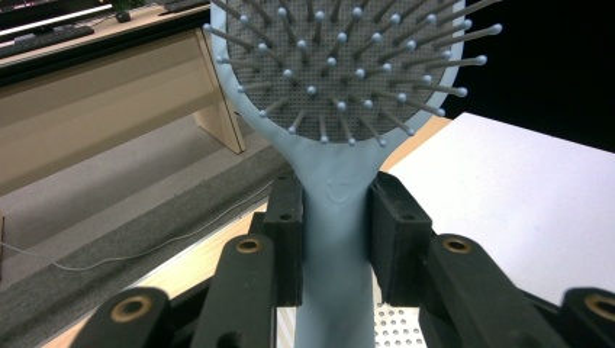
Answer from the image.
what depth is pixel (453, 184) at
About 1.3 feet

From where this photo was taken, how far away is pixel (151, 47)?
About 4.3 feet

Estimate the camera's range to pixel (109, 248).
About 4.5 feet

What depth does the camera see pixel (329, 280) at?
About 0.3 feet

